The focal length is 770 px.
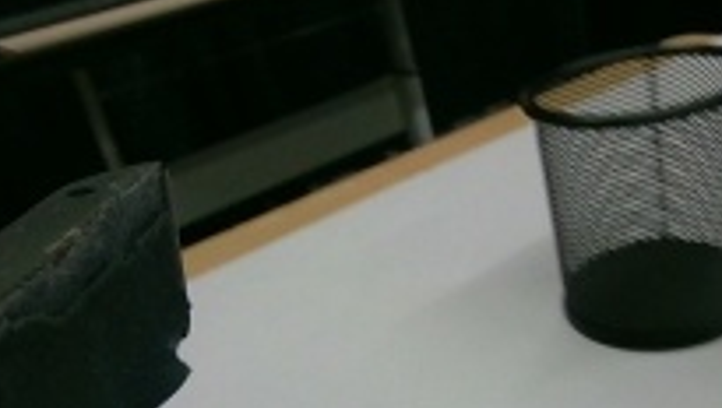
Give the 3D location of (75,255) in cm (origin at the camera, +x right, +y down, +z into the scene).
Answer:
(-2.8, 0.5, 8.1)

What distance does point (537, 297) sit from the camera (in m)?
0.35

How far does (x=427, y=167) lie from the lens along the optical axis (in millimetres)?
595

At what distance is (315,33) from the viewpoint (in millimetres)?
1959

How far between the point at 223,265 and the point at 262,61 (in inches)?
58.48

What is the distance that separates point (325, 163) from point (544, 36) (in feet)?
3.44

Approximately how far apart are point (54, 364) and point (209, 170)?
182.9 cm

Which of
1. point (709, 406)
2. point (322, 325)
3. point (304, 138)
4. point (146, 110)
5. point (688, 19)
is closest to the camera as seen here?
point (709, 406)

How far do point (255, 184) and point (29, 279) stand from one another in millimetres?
1876

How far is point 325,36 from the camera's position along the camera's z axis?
6.461 feet

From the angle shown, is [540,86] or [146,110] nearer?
[540,86]

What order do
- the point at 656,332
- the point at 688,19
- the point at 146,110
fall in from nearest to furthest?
the point at 656,332
the point at 688,19
the point at 146,110

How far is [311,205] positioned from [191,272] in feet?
0.38

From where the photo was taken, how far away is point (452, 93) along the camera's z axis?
2.58 m

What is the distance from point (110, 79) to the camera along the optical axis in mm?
1747

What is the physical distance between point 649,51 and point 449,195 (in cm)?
19.8

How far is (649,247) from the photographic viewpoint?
0.902 feet

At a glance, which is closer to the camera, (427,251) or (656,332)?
(656,332)

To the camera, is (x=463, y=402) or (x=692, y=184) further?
(x=463, y=402)

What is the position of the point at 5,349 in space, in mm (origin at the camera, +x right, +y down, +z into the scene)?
(-30, 13, 70)

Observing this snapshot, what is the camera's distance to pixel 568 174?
0.28 meters

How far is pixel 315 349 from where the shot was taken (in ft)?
1.18

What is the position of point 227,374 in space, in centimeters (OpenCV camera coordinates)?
(-6.0, 7.9, 35.9)
